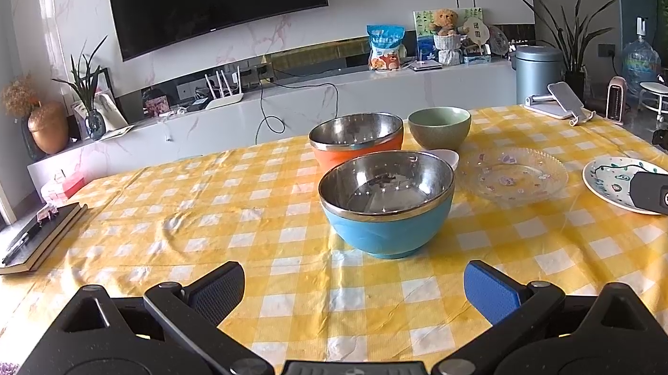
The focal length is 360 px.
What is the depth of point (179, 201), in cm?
52.0
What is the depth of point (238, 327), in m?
0.276
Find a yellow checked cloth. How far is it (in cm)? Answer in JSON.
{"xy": [319, 299], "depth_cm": 29.7}
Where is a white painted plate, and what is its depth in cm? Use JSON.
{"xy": [606, 177], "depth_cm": 37.5}
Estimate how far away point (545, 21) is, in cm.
172.5
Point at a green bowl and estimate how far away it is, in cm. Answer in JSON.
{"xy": [435, 127], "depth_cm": 48.1}
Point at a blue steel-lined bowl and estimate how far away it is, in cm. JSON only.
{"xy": [364, 190], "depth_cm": 35.8}
